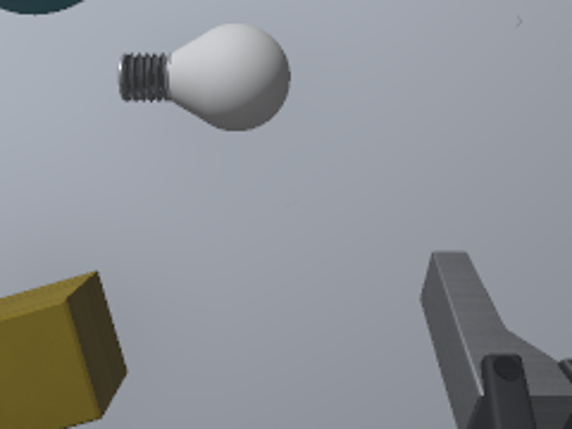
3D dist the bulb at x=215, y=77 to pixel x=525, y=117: 4.5in
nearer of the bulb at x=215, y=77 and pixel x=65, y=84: the bulb at x=215, y=77
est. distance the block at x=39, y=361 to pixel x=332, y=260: 4.1in
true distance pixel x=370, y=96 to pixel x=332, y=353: 3.7in
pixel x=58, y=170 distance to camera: 9.4in
